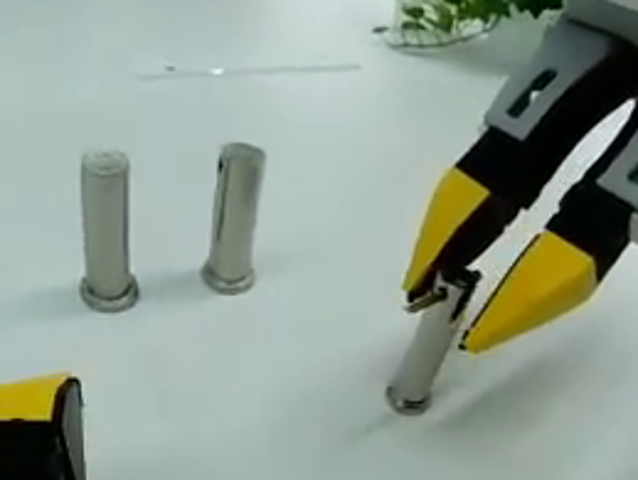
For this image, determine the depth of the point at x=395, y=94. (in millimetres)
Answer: 556 millimetres.
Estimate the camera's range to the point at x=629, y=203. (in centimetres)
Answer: It's roughly 14.5 centimetres from the lens.
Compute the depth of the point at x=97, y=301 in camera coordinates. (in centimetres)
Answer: 20.5 centimetres from the camera.
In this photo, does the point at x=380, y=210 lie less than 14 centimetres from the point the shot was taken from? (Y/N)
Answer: N.
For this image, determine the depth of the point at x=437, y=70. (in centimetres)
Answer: About 70.9 centimetres.
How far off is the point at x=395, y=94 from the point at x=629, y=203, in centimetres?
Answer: They're about 43.8 centimetres apart.
